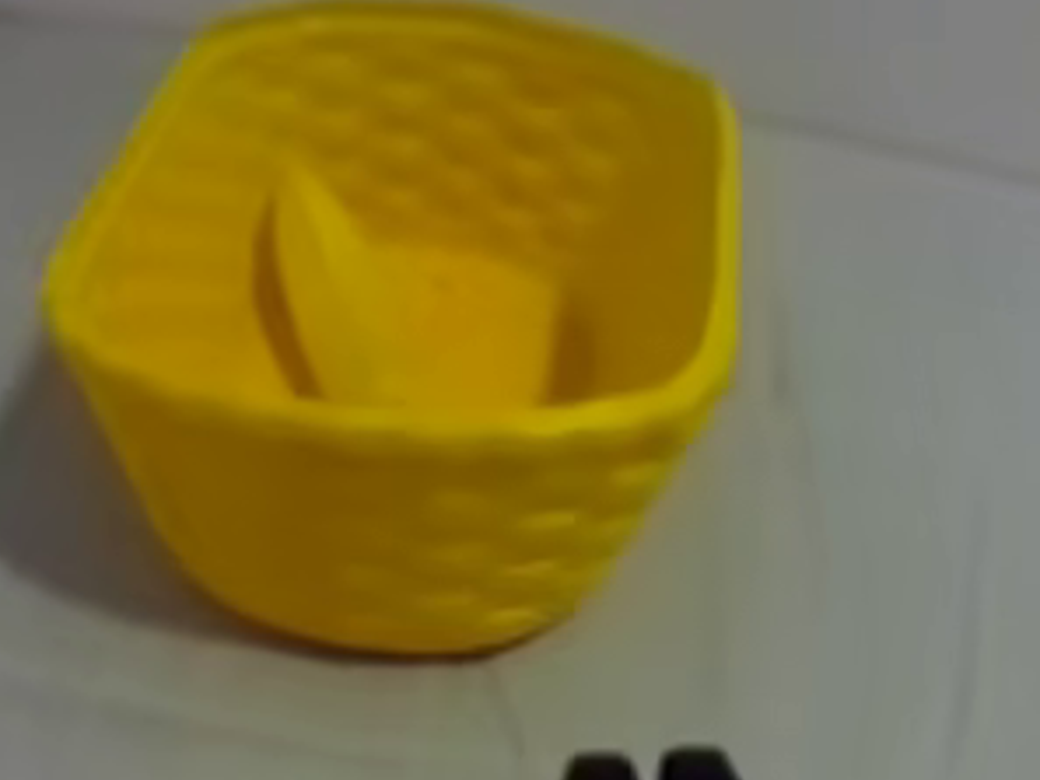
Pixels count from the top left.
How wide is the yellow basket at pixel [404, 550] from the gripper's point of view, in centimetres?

roughly 18.4 centimetres

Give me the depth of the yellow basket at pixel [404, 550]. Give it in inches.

The camera is 14.2 inches from the yellow basket at pixel [404, 550].

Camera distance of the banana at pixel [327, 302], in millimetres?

The depth is 504 millimetres.

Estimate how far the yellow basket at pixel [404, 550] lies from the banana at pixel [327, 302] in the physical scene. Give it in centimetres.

~18.1 centimetres

